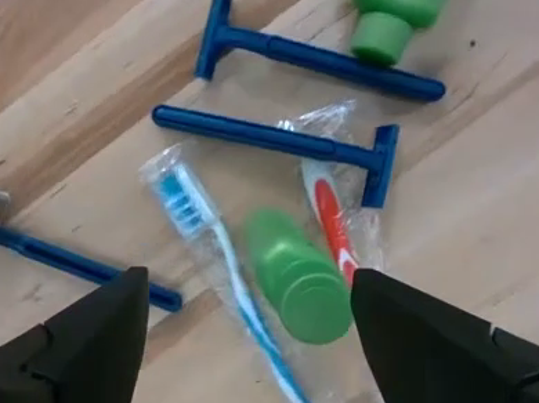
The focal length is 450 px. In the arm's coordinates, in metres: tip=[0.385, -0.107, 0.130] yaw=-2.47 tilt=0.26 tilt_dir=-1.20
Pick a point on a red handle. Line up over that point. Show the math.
Red handle: pixel (332, 227)
Where the gripper would land: (211, 231)
Offset right in the picture ≈ 0.060 m
Offset up in the picture ≈ 0.002 m
Picture right, in the arm's axes = (cos(yaw), sin(yaw)) = (cos(-2.47), sin(-2.47)) = (-0.783, -0.622)
Picture up, in the arm's axes = (-sin(yaw), cos(yaw)) = (0.622, -0.783)
Move = offset right × picture right + offset up × picture up = 0.060 × (-0.783, -0.622) + 0.002 × (0.622, -0.783) = (-0.046, -0.039) m
Target = tip + move = (0.385, -0.107) + (-0.046, -0.039) = (0.339, -0.146) m
Distance to move = √((-0.046)² + (-0.039)²) = 0.060 m
Lined up before the move (within 0.02 m)? 0.060 ≥ 0.02, so no
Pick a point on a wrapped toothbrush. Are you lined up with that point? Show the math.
Wrapped toothbrush: pixel (232, 300)
Where the gripper would land: (211, 231)
Offset right in the picture ≈ 0.012 m
Offset up in the picture ≈ -0.038 m
Picture right, in the arm's axes = (cos(yaw), sin(yaw)) = (cos(-2.47), sin(-2.47)) = (-0.783, -0.622)
Picture up, in the arm's axes = (-sin(yaw), cos(yaw)) = (0.622, -0.783)
Move = offset right × picture right + offset up × picture up = 0.012 × (-0.783, -0.622) + (-0.038) × (0.622, -0.783) = (-0.033, 0.022) m
Target = tip + move = (0.385, -0.107) + (-0.033, 0.022) = (0.352, -0.085) m
Distance to move = √((-0.033)² + 0.022²) = 0.040 m
Lined up (within 0.02 m)? 0.040 ≥ 0.02, so no
